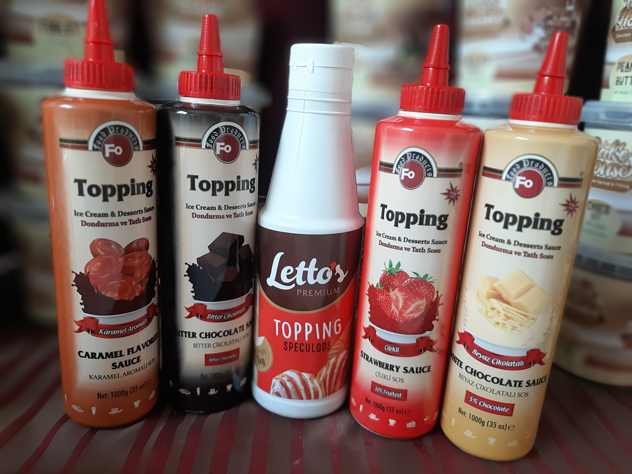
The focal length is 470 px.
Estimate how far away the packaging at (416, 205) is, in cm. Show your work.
Edge pixels: (444, 25), (382, 434)
Physical size ≈ 29.4 cm
Size in the image = √((444 − 382)² + (434 − 25)²) = 414 px
Distance = focal length × physical size / size in the image = 470 × 29.4 / 414 = 33.4 cm
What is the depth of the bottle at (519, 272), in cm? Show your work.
Edge pixels: (564, 31), (479, 457)
Physical size ≈ 30.5 cm
Size in the image = √((564 − 479)² + (457 − 31)²) = 434 px
Distance = focal length × physical size / size in the image = 470 × 30.5 / 434 = 33.0 cm
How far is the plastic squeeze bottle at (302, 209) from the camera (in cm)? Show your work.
Edge pixels: (316, 44), (304, 418)
Physical size ≈ 29.6 cm
Size in the image = √((316 − 304)² + (418 − 44)²) = 374 px
Distance = focal length × physical size / size in the image = 470 × 29.6 / 374 = 37.2 cm
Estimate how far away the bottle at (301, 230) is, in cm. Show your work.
Edge pixels: (317, 44), (303, 416)
Physical size ≈ 29.5 cm
Size in the image = √((317 − 303)² + (416 − 44)²) = 372 px
Distance = focal length × physical size / size in the image = 470 × 29.5 / 372 = 37.3 cm
